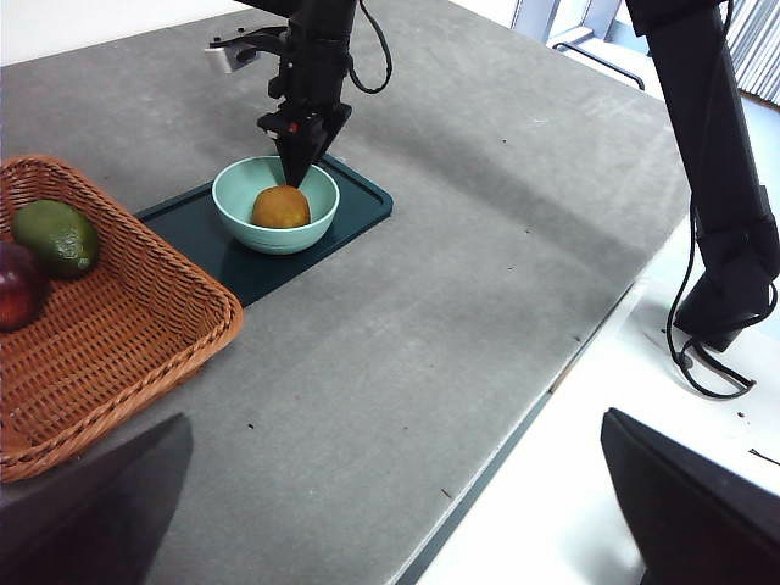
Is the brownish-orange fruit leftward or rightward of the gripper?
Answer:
left
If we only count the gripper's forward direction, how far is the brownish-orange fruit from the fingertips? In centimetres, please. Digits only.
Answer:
43
